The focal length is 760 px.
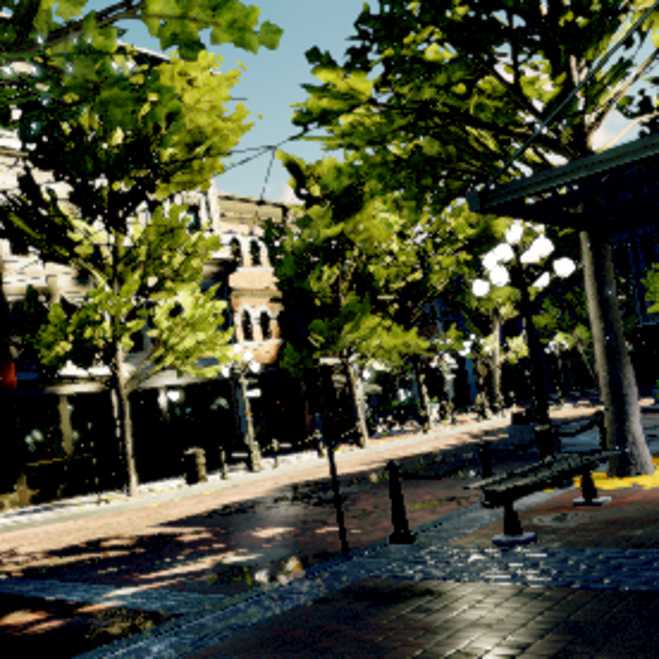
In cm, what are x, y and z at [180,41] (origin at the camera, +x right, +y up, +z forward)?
(-74, 139, 374)

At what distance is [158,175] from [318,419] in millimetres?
13882

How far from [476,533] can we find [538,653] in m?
3.89

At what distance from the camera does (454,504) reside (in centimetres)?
1135

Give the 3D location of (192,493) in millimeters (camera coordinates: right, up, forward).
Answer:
(-3503, -4149, 18816)

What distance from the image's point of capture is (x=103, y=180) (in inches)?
953

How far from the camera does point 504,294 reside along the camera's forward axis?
1327 inches

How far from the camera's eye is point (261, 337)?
28.7m

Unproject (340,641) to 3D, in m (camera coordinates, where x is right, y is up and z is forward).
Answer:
(0.06, -2.16, 5.18)

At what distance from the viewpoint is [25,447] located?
68.1 feet

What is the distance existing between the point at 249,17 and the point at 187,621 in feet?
15.0

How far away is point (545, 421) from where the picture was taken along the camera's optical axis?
10.7 meters

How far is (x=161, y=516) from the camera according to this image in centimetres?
1503

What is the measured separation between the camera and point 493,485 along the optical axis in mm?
7802

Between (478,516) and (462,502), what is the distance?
7.53 feet

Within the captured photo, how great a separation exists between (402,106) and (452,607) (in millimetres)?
6736

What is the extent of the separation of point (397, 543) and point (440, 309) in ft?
164

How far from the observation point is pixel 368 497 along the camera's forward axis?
1354 cm

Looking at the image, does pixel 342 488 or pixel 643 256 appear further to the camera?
pixel 643 256
